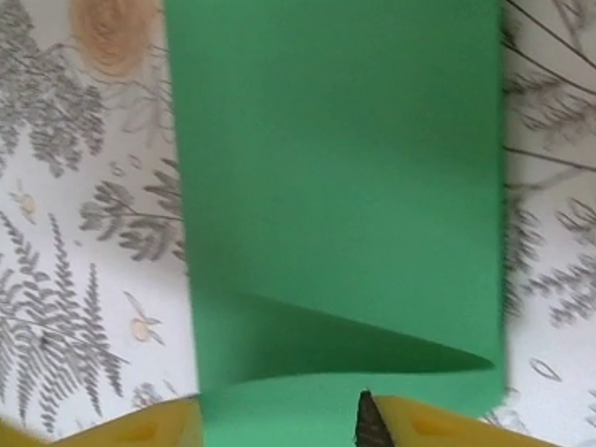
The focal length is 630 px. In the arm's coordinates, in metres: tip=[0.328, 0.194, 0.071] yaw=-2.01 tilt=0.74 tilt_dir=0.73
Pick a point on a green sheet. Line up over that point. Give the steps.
Green sheet: pixel (333, 47)
Spot straight below the gripper: (451, 313)
Gap right in the image ≈ -0.029 m
Gap up in the image ≈ 0.058 m
Image right, in the arm's axes = (cos(yaw), sin(yaw)) = (cos(-2.01), sin(-2.01)) = (-0.425, -0.905)
Image up, in the arm's axes = (-sin(yaw), cos(yaw)) = (0.905, -0.425)
Move = gap right × image right + gap up × image up = -0.029 × (-0.425, -0.905) + 0.058 × (0.905, -0.425) = (0.065, 0.002) m
Goal = tip + move = (0.328, 0.194) + (0.065, 0.002) = (0.393, 0.196) m
Length of the move = √(0.065² + 0.002²) = 0.065 m
Lined up before the move (within 0.02 m)? 0.065 ≥ 0.02, so no
